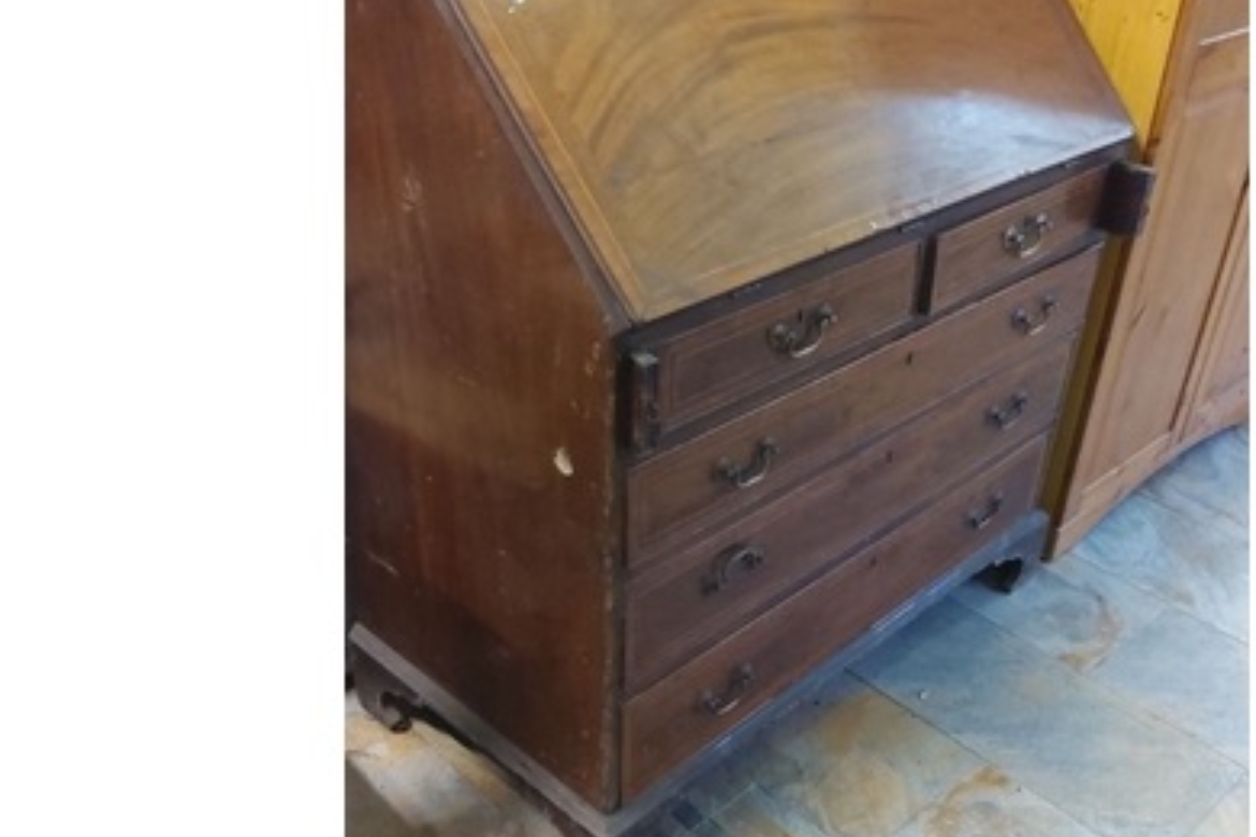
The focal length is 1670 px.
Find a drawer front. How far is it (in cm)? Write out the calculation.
Pixel: (845, 410)
Endpoints: (629, 526), (1093, 278)
Span in the image = √((1093 − 629)² + (526 − 278)²) = 526 px
True span ≈ 63.5 cm
Depth = focal length × true span / span in the image = 1670 × 63.5 / 526 = 201.6 cm
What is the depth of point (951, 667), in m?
2.648
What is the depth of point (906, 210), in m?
1.934
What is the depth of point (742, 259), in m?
1.760
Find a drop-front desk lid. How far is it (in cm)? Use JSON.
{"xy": [764, 65], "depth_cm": 188.6}
